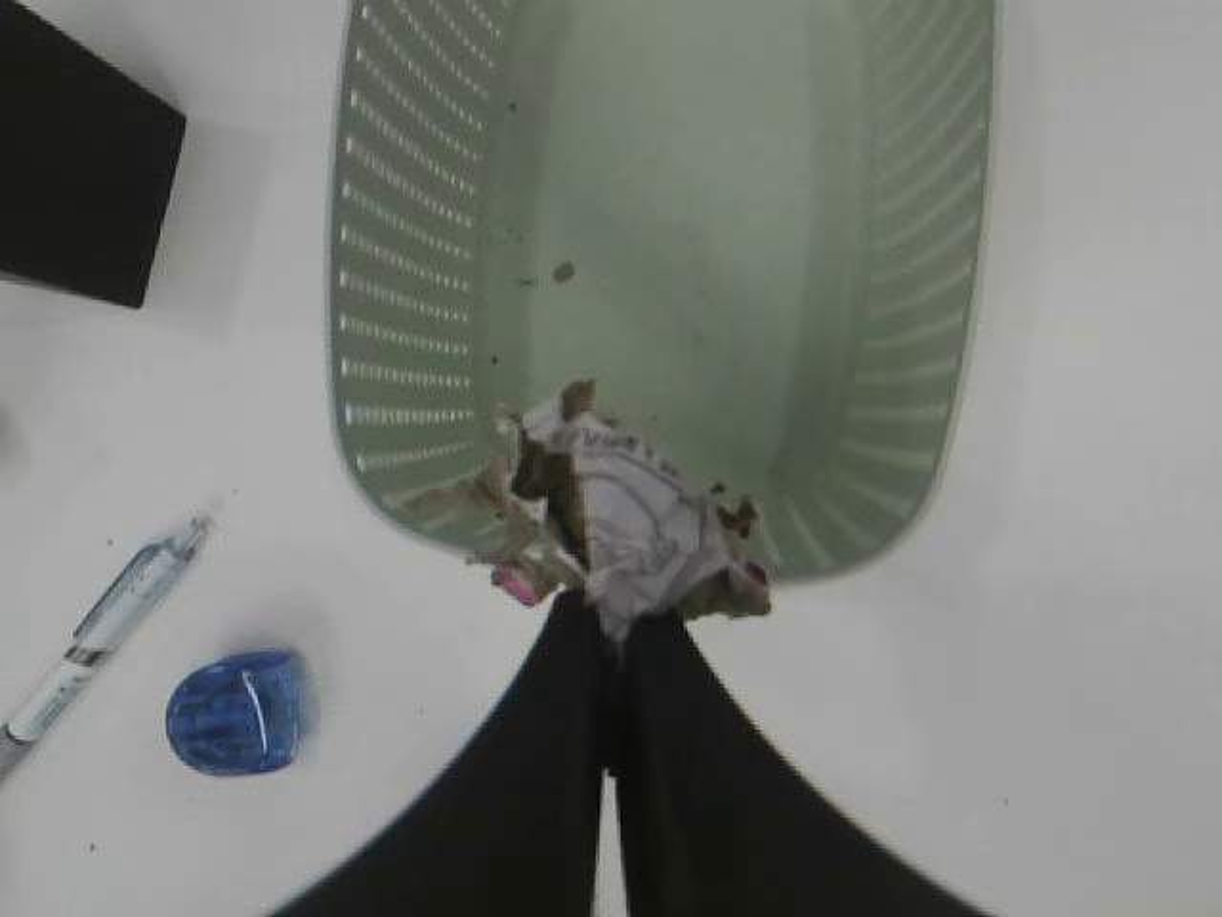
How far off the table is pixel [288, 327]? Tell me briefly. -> Pixel [288, 327] is 0 millimetres above the table.
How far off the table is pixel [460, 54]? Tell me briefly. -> Relative to the table, the height of pixel [460, 54] is 32 millimetres.
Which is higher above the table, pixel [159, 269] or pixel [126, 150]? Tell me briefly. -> The one that's higher is pixel [126, 150].
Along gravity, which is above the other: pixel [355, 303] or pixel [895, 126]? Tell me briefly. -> Of pixel [355, 303] and pixel [895, 126], pixel [355, 303] is higher.
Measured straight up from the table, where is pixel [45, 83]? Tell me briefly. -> Measured up from the table, pixel [45, 83] is at 65 millimetres.
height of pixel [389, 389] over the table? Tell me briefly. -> Pixel [389, 389] is 63 millimetres above the table.
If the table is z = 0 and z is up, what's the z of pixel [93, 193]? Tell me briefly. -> Relative to the table, the height of pixel [93, 193] is 36 millimetres.
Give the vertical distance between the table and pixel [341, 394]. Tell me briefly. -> Pixel [341, 394] is 90 millimetres above the table.
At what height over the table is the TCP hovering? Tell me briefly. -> To bring its tips level with the table, the hand must descend 190 millimetres.
